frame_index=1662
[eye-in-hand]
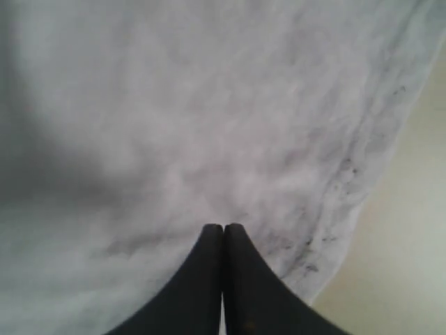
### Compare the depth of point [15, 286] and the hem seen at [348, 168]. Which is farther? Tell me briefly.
The hem seen at [348, 168] is further.

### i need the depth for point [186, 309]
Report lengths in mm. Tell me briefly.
The camera is 68 mm from point [186, 309].

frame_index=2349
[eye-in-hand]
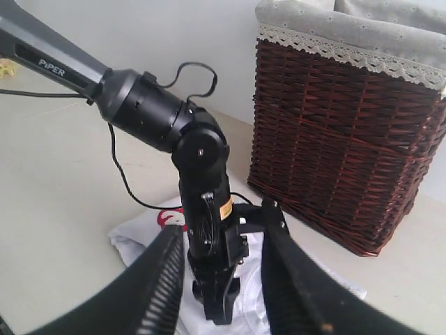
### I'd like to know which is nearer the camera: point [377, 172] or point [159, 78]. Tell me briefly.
Point [377, 172] is in front.

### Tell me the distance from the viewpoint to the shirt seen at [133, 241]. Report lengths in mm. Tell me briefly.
The depth is 585 mm.

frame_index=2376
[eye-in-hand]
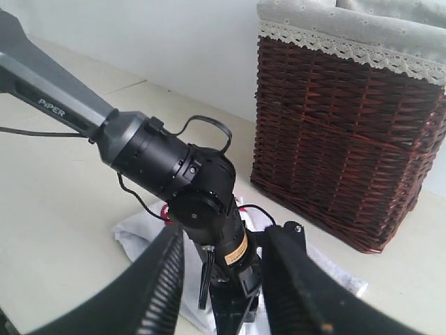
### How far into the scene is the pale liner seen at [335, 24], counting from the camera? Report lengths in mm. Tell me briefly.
The camera is 461 mm from the pale liner seen at [335, 24].

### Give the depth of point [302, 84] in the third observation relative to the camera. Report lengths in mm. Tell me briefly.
536 mm.

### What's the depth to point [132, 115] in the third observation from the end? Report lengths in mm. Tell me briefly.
Depth: 138 mm.

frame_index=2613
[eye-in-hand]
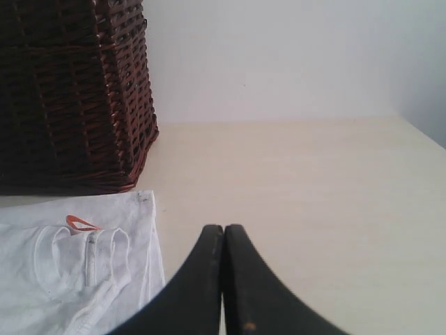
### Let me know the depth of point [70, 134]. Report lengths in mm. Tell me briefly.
Somewhere near 448 mm.

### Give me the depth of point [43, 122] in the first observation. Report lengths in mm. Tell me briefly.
The camera is 130 mm from point [43, 122] in the first observation.

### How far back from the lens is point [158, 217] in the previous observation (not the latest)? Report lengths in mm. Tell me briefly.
612 mm, roughly.

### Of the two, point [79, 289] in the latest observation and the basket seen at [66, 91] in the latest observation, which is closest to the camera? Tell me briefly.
Point [79, 289] in the latest observation, I think.

